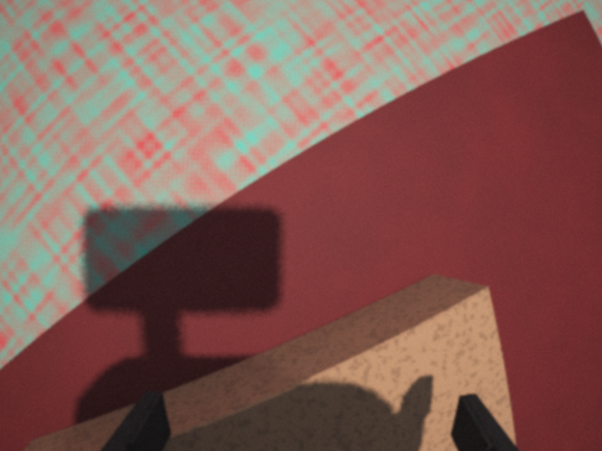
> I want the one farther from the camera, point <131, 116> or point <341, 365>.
Point <131, 116>.
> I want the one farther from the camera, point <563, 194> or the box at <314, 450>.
Point <563, 194>.
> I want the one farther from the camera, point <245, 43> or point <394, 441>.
Point <245, 43>.
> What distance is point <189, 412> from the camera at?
108 mm.
